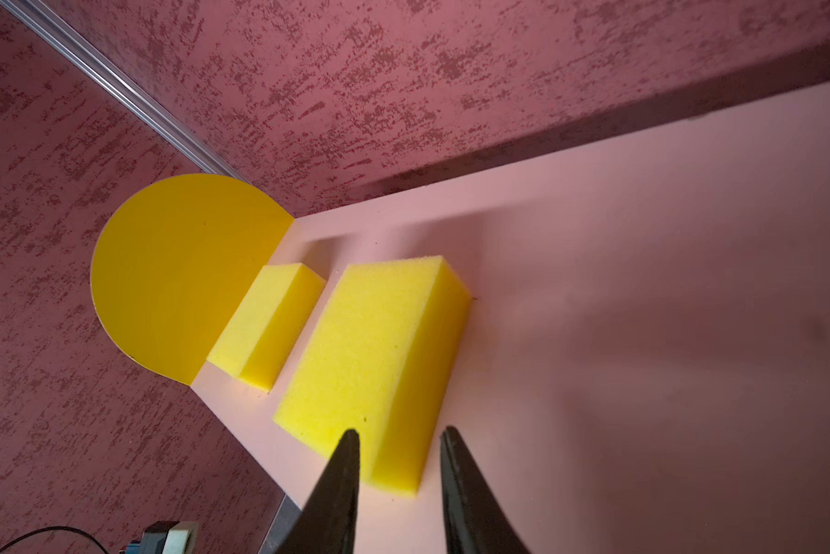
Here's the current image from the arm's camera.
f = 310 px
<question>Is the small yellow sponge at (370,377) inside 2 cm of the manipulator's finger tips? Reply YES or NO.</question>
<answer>NO</answer>
